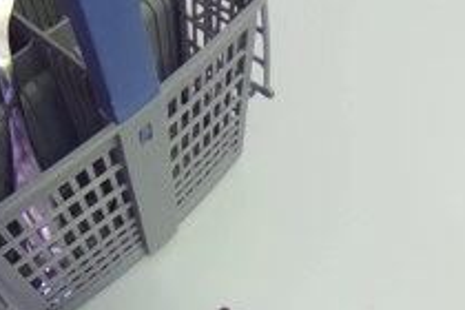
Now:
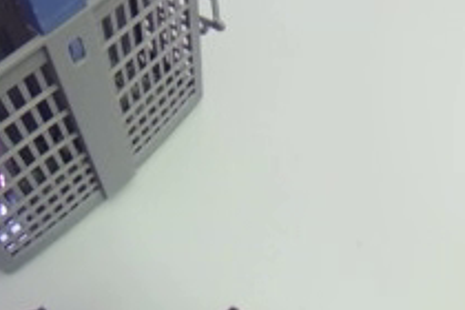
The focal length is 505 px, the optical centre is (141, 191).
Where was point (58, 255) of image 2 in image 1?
[96, 306]
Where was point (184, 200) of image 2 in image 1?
[220, 255]
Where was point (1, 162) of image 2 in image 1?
[60, 235]
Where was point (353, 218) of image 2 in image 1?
[378, 276]
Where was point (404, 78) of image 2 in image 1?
[428, 135]
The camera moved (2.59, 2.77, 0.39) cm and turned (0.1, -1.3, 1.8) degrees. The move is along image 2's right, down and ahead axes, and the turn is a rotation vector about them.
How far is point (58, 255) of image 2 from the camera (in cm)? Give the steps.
In image 1: (96, 306)
Lens distortion: small
Without the rotation = (96, 306) rotated by (-0.1, 1.3, -1.8) degrees = (111, 308)
Shift in x = 111 − 58 = 53 px
Pixels from centre = 111 − 141 = -30 px
Depth = (focal length × move right − pixels from centre × move ahead) / shift = (505 × 2.59 − (-30) × 0.39) / 53 = (1307.95 − (-11.7)) / 53 = 1319.65 / 53 = 24.9 cm
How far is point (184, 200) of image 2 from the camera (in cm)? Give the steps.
In image 1: (220, 255)
Lens distortion: small
Without the rotation = (220, 255) rotated by (-0.1, 1.3, -1.8) degrees = (234, 253)
Shift in y = 253 − 200 = 53 px
Pixels from centre = 253 − 191 = 62 px
Depth = (focal length × move down − pixels from centre × move ahead) / shift = (505 × 2.77 − 62 × 0.39) / 53 = (1398.85 − 24.18) / 53 = 1374.67 / 53 = 25.9 cm
